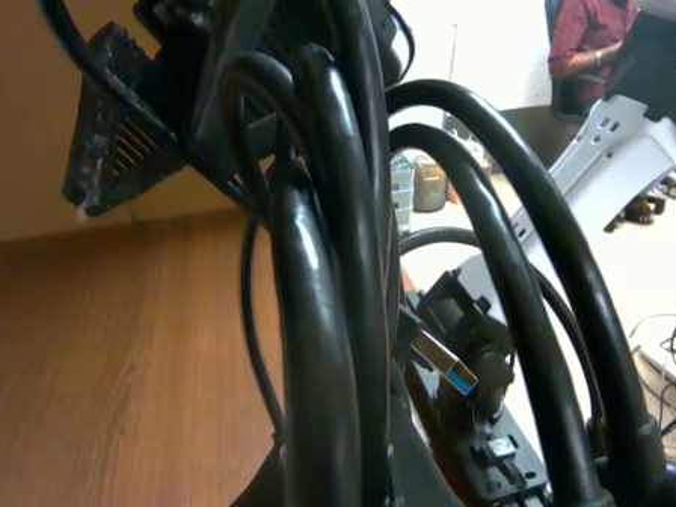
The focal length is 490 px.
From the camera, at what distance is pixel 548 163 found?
111.44 inches

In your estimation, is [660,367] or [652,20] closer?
[652,20]

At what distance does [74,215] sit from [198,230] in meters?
0.222

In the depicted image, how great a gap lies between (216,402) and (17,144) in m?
0.567

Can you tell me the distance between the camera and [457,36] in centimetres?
234.8

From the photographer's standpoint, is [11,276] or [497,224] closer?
[497,224]

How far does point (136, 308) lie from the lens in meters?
0.697

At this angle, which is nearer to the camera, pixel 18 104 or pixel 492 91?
pixel 18 104

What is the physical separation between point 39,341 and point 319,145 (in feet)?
2.318

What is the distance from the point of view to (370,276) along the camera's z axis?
7.2cm

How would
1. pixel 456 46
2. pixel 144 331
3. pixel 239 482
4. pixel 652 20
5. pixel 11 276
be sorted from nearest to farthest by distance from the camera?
pixel 652 20
pixel 239 482
pixel 144 331
pixel 11 276
pixel 456 46

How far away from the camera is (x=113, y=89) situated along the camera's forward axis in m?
0.194

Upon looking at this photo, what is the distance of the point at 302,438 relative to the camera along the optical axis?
0.196 feet

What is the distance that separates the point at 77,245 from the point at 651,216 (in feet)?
7.942

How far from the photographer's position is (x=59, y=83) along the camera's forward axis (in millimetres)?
766

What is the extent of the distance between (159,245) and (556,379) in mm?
825

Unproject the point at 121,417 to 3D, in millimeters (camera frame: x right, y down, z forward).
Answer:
(-234, 177, 542)

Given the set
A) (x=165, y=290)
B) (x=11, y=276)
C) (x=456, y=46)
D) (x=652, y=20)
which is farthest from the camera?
(x=456, y=46)

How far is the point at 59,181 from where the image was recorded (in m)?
0.847

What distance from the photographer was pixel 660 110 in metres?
0.333

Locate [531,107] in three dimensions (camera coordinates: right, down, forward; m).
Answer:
(1.063, -0.798, 2.619)

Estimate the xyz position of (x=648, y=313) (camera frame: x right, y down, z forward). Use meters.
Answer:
(1.129, 0.217, 1.721)

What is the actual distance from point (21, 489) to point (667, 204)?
2766 mm
